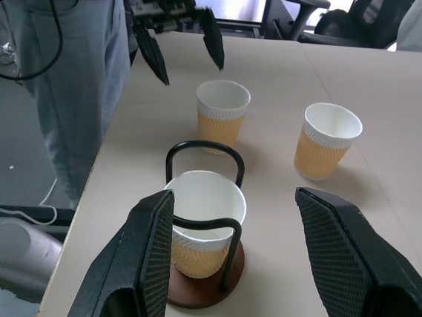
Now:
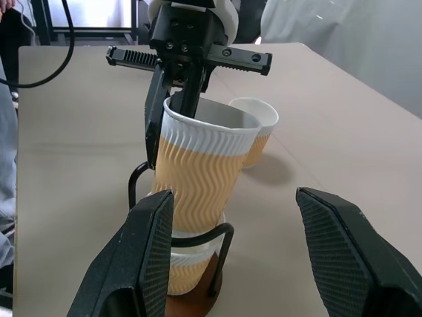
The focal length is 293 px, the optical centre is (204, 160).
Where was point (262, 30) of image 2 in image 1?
[400, 35]
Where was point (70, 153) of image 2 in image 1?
[152, 126]
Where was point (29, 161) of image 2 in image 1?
[118, 125]
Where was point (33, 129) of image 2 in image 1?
[130, 100]
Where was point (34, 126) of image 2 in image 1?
[132, 97]
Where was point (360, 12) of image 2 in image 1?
out of view
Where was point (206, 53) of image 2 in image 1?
moved
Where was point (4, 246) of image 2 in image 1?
hidden
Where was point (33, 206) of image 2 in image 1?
[108, 163]
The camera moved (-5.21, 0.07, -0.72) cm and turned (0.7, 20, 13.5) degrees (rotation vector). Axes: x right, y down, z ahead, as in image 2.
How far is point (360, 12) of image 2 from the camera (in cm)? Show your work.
In image 1: out of view, so can't triangulate
Depth by eye ~ 89.1 cm
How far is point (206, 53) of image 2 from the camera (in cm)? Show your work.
In image 1: it moved, so can't triangulate
Depth by eye ~ 18.8 cm
